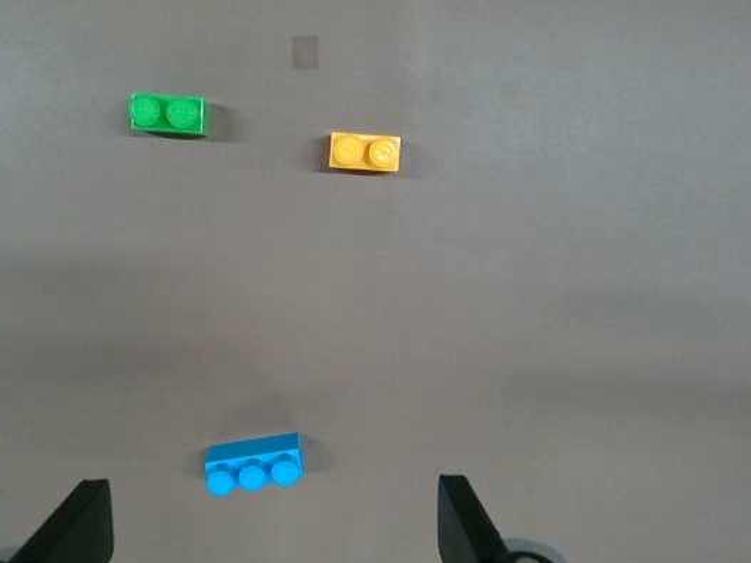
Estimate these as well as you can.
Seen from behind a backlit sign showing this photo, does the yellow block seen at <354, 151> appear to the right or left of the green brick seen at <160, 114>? Left
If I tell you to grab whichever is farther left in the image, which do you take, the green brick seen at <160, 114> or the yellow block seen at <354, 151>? The green brick
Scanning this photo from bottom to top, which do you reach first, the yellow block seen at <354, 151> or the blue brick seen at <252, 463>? The blue brick
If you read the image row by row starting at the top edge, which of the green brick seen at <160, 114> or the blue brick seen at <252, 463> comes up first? The green brick
